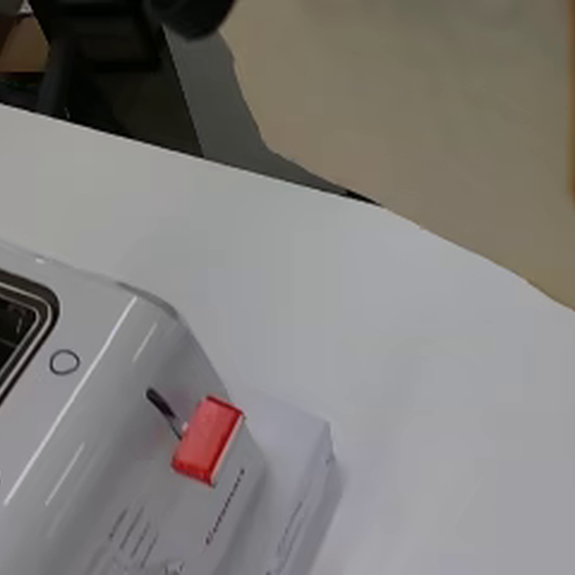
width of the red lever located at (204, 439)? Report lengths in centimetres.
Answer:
2.0 centimetres.
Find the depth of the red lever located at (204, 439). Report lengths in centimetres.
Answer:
32.3 centimetres.
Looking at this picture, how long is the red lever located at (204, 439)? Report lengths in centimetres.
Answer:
3.6 centimetres.
